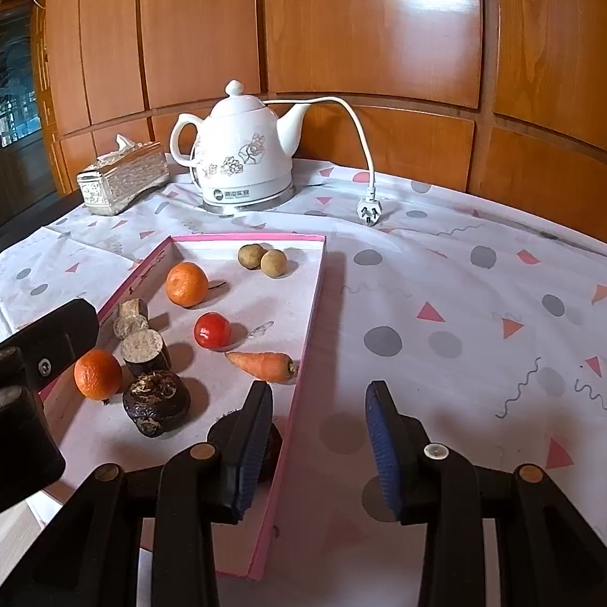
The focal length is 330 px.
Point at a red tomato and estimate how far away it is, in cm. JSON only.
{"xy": [211, 332], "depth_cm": 23.5}
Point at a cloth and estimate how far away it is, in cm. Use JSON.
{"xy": [530, 342], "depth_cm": 25.3}
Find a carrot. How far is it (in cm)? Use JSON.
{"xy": [265, 366], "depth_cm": 20.9}
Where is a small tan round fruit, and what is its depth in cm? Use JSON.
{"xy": [273, 263], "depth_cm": 30.8}
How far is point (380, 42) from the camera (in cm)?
36.8
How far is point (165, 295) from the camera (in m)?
0.30
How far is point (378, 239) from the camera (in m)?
0.35
